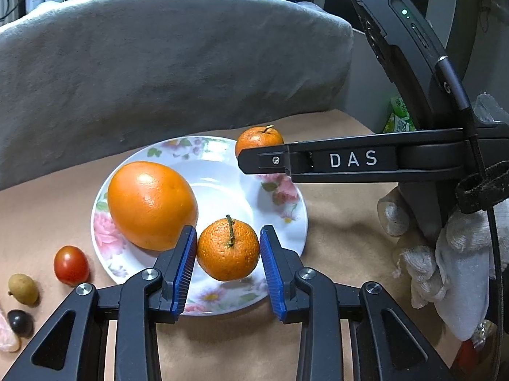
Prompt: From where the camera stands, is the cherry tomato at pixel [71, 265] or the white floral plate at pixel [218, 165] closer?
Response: It looks like the cherry tomato is nearer.

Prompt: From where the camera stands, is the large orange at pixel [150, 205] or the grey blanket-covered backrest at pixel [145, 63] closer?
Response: It looks like the large orange is nearer.

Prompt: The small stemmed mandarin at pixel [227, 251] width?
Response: Best guess: 3.5 centimetres.

